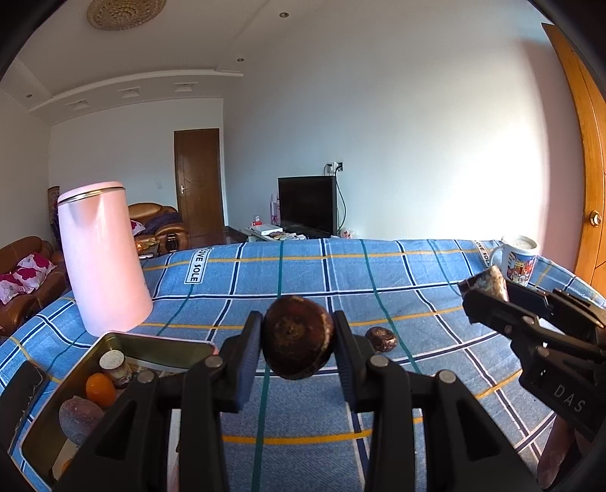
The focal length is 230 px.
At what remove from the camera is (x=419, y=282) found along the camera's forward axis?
1.212ft

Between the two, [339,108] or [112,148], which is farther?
[112,148]

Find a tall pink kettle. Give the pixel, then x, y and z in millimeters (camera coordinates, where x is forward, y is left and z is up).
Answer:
(102, 257), at (231, 260, 1)

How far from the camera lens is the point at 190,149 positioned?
3.59 metres

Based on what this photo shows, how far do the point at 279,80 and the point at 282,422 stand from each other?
287.3 cm

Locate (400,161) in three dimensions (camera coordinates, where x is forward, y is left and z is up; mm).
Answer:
(1246, -648, 607)

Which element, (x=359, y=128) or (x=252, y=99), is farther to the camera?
(x=252, y=99)

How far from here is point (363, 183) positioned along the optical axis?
1545 millimetres

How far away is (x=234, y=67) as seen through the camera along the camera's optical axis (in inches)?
98.22

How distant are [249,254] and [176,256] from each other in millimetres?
154

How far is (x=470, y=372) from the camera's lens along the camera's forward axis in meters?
0.17

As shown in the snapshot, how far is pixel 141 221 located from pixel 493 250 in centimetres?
381.7

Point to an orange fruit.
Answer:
[99, 389]

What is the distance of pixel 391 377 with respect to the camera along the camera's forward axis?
66mm

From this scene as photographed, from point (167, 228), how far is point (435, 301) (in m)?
3.25

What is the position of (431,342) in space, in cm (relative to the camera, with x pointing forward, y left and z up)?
(23.4, -16.5, -10.2)

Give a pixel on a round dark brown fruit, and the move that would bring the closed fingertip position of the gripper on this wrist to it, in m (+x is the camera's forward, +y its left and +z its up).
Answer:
[297,337], offset (-0.031, -0.001, 0.000)

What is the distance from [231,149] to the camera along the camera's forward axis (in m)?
3.57

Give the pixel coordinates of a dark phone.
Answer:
[17,394]

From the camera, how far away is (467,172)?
0.91 m

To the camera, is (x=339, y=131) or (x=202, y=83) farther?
(x=202, y=83)

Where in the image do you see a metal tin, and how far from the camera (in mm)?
[159, 343], 193 mm
